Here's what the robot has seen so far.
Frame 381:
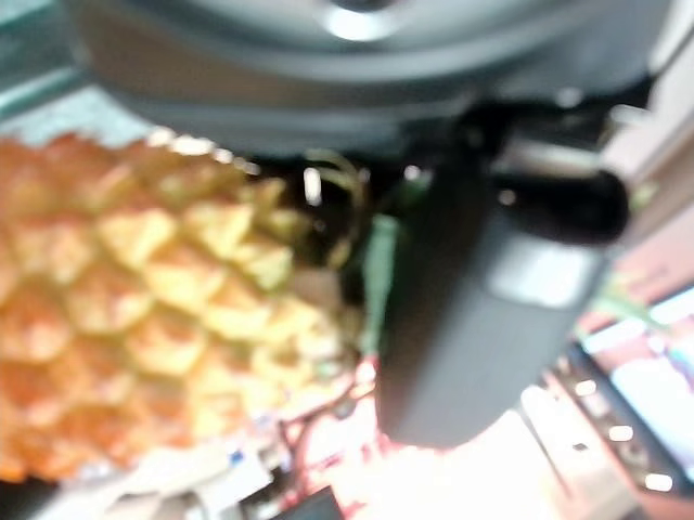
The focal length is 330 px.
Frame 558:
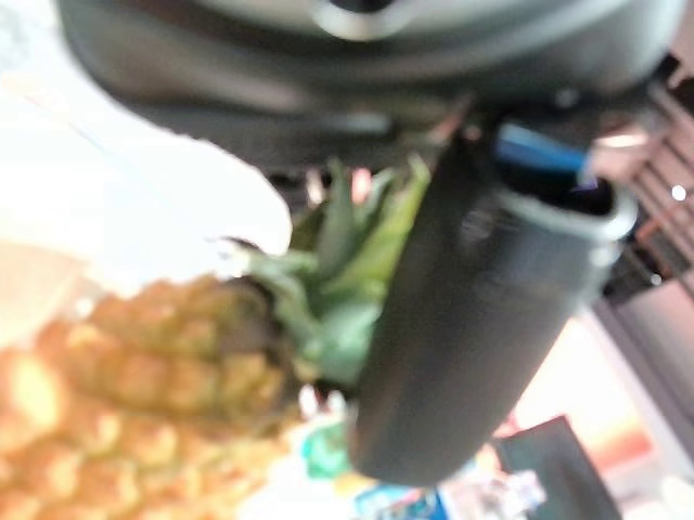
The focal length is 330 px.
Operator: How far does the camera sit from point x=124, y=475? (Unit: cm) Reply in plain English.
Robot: Approximately 9.4 cm.
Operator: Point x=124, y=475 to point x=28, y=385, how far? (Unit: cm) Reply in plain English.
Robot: That's roughly 3.7 cm.
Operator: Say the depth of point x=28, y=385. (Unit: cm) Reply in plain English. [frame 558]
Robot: The camera is 9.1 cm from point x=28, y=385.
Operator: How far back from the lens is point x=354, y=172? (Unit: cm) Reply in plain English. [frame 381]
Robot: Roughly 8.3 cm from the viewpoint.
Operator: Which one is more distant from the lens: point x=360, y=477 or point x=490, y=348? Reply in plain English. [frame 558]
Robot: Point x=360, y=477, I'd say.
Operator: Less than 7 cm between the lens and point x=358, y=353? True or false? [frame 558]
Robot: false
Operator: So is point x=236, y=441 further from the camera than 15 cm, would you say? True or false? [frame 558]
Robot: false
